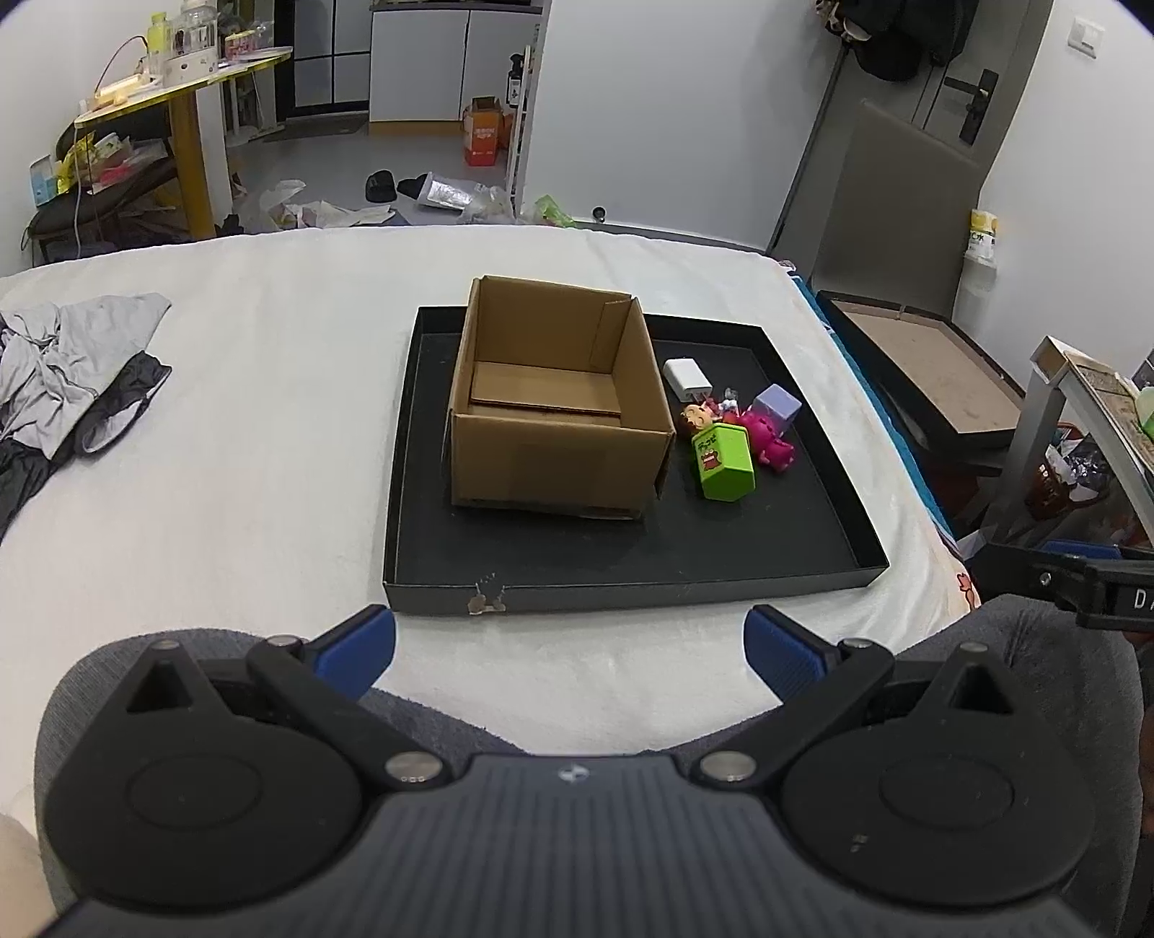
If a spotlight crossed the photo starting at the left edge, would it light the red toy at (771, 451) after or before lighting the centre? After
Suppose a robot must pull the red toy, not push it, so it ends up further off-centre in the image. Which side of the red toy should the gripper hold, right or left? Right
Would the horizontal pixel coordinate of the centre be larger than that of the purple block at (775, 402)? No
